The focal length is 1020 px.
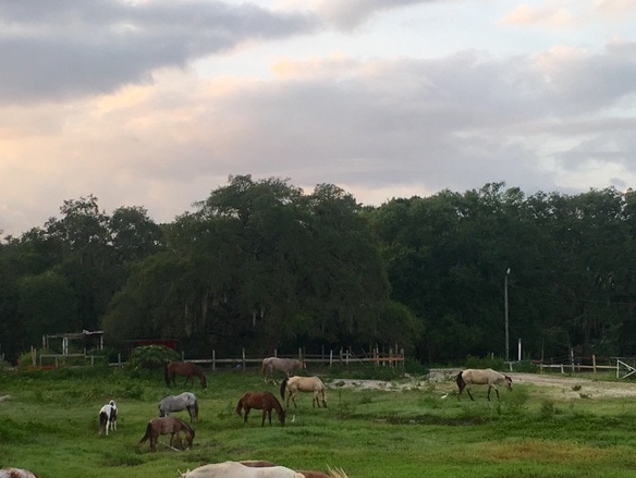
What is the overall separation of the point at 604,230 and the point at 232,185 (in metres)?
33.9

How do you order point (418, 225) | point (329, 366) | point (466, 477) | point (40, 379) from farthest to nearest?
1. point (418, 225)
2. point (329, 366)
3. point (40, 379)
4. point (466, 477)

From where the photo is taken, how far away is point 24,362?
52217 mm

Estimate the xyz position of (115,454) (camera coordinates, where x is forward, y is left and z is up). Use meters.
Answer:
(25.90, 5.21, -5.57)

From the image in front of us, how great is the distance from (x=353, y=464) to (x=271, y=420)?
8.71 meters

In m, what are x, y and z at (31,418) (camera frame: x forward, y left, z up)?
(32.86, 9.44, -5.92)

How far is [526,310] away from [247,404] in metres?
49.7

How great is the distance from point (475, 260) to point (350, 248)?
19812mm

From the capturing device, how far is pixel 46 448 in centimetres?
2604

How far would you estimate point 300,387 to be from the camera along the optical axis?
39.2 meters

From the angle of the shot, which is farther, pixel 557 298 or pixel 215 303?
pixel 557 298

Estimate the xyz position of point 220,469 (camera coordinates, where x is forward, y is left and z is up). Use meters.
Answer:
(15.11, 1.45, -3.45)

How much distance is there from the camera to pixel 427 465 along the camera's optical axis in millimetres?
24315

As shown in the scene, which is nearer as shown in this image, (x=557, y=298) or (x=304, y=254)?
(x=304, y=254)

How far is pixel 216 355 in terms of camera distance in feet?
200

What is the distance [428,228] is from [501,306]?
803cm

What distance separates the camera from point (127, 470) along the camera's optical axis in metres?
23.1

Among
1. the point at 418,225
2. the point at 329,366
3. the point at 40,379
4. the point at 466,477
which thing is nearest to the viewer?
the point at 466,477

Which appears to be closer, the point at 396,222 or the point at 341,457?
the point at 341,457

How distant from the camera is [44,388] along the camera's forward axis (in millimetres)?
44101

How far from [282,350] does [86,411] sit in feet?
89.9

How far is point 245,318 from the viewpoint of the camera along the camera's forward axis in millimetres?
59980

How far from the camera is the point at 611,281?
265 ft
